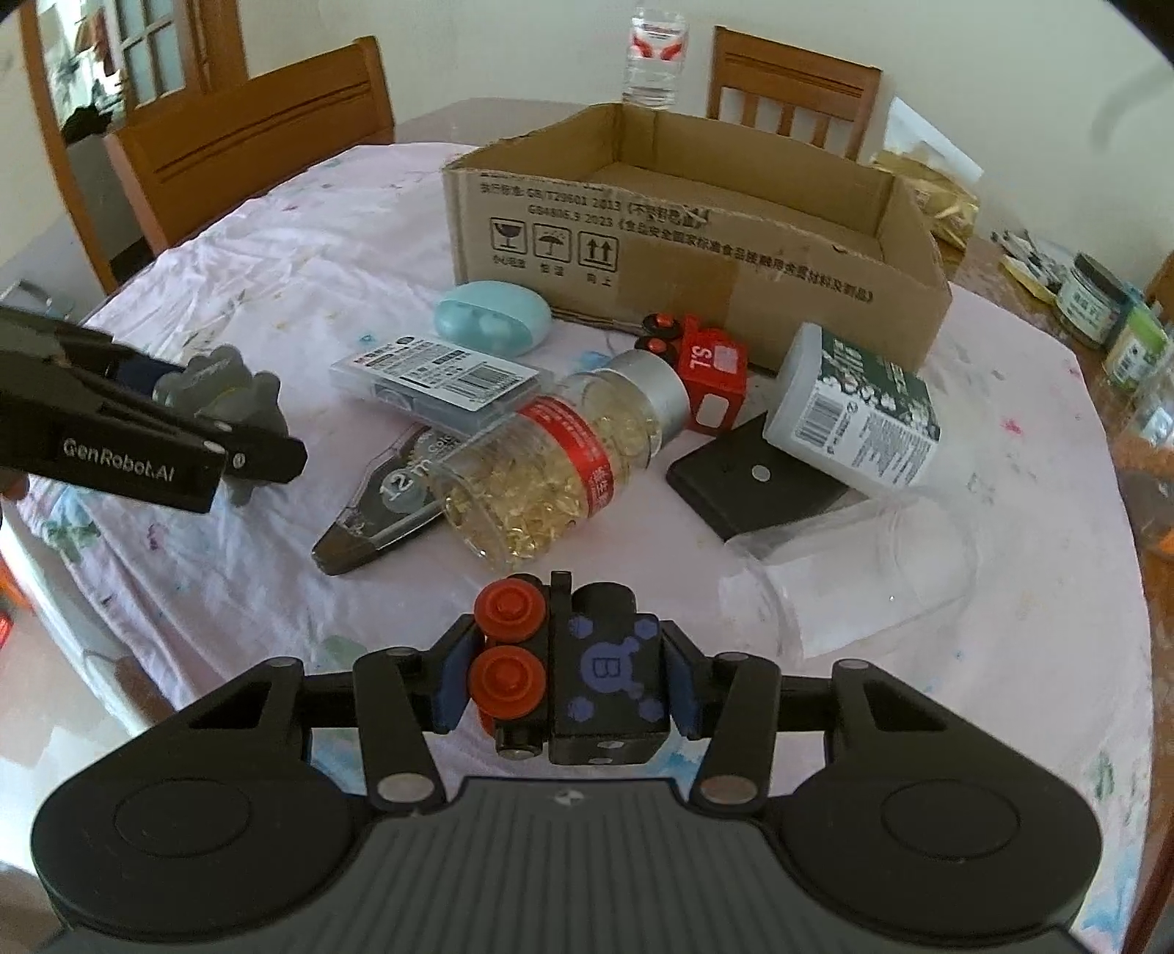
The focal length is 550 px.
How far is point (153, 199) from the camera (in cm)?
37.4
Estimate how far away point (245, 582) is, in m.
0.181
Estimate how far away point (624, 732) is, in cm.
11.3
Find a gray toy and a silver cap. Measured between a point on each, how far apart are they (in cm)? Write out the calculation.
Gray toy: at (218, 389), depth: about 17.6 cm
Silver cap: at (642, 369), depth: about 19.5 cm
Offset in the image plane: about 16.2 cm
Depth offset = 19.5 - 17.6 = 1.9 cm
Total distance = sqrt(offset in the image plane^2 + depth offset^2) = sqrt(16.2^2 + 1.9^2) = 16.3 cm
